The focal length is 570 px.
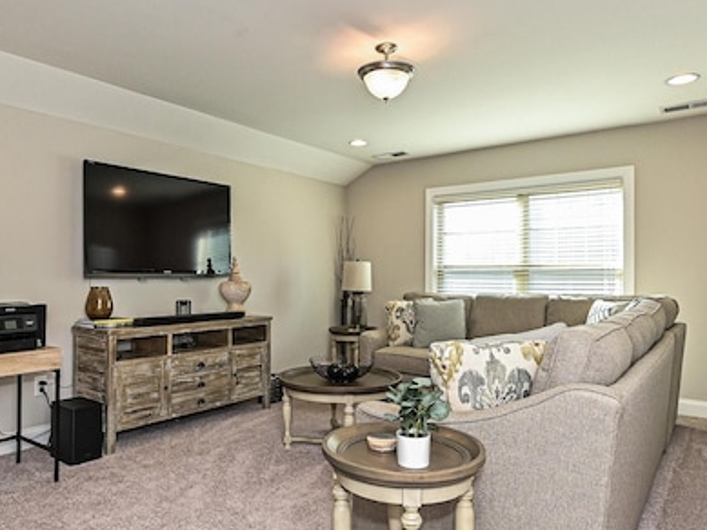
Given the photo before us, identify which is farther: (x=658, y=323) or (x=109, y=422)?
(x=109, y=422)

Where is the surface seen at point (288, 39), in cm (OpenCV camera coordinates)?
(-36, -123, 310)

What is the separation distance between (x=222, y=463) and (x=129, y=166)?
240 centimetres

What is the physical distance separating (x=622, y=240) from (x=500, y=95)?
187 cm

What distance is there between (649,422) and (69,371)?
3.55 m

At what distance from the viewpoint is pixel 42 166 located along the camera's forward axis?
3790 millimetres

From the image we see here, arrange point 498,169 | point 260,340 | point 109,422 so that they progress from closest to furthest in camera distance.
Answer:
point 109,422 → point 260,340 → point 498,169

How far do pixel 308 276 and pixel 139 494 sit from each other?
11.2 feet

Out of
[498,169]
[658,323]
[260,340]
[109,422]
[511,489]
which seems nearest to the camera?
[511,489]

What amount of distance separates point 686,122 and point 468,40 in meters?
2.64

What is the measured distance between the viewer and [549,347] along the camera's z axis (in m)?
2.19

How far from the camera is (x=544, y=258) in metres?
5.43

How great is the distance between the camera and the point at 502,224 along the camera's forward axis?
569 centimetres

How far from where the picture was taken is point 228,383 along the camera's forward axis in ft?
14.7

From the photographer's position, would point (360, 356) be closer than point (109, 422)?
No

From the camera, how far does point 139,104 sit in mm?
4086

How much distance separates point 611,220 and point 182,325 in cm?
374

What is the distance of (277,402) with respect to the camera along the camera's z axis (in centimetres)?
503

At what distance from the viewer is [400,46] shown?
322cm

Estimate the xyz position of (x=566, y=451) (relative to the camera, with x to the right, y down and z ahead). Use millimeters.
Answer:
(659, 581, 1809)

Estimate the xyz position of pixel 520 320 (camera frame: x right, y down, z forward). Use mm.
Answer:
(1426, 478, 4977)

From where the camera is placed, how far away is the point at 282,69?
356 cm

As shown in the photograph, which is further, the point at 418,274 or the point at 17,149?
the point at 418,274
